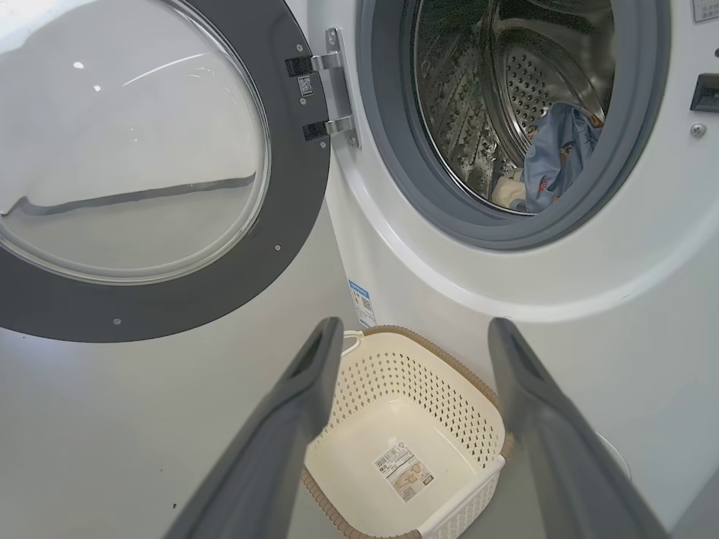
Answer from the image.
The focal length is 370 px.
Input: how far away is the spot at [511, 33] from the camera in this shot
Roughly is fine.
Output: The spot at [511, 33] sits about 54 cm away.
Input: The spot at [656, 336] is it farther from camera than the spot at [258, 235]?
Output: no
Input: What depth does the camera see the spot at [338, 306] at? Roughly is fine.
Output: Depth: 84 cm.
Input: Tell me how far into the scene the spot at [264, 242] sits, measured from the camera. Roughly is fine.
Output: That's 51 cm.
